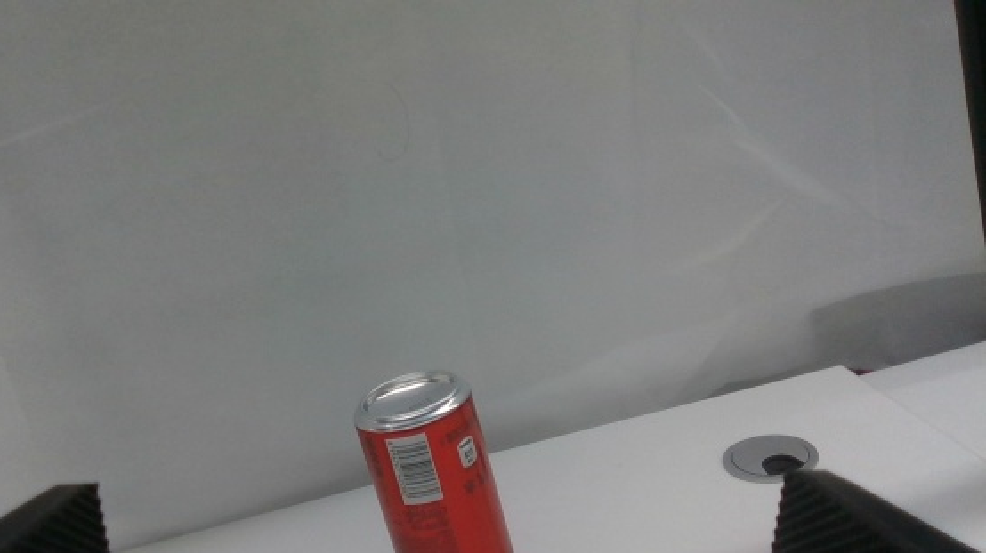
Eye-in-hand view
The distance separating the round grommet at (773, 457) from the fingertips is 43.8 cm.
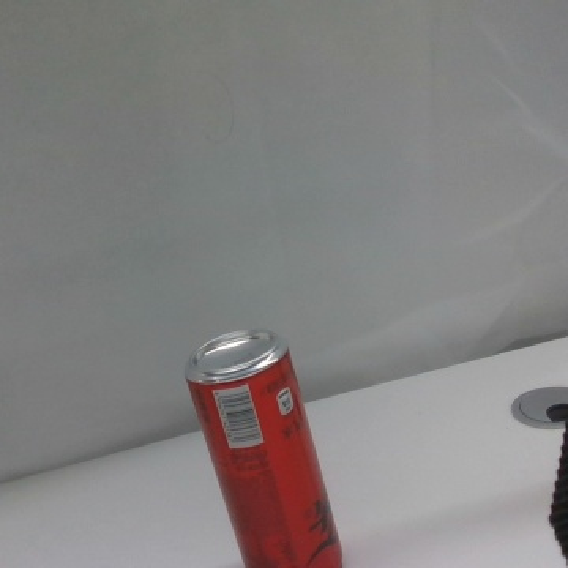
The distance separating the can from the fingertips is 23.1 cm.
